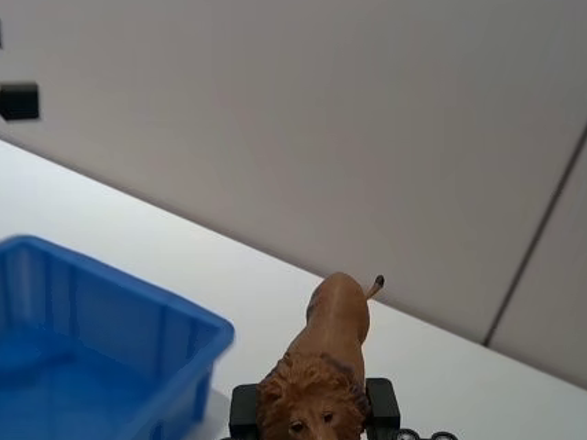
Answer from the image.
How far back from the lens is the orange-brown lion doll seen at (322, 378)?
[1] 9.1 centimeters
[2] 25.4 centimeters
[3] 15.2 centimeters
3
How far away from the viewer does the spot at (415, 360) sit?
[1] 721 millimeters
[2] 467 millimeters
2
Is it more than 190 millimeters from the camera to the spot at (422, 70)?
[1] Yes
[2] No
1
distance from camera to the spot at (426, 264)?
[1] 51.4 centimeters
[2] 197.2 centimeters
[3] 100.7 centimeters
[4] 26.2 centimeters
1
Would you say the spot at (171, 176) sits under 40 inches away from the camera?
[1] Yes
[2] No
1
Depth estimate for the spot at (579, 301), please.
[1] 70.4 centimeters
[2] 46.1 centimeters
2
